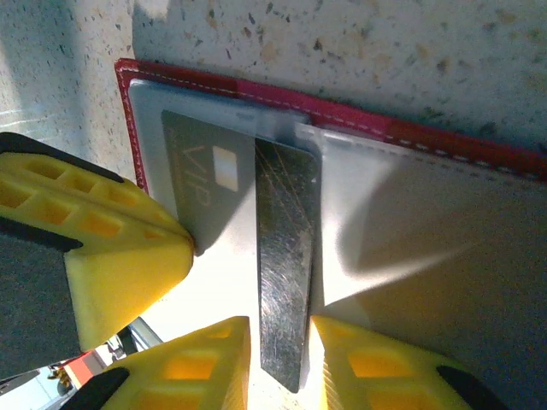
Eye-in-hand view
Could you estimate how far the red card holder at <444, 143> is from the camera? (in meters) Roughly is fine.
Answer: 0.06
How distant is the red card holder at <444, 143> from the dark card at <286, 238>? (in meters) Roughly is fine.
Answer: 0.04
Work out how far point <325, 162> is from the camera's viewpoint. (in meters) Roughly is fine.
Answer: 0.07
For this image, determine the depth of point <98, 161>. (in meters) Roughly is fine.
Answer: 0.18
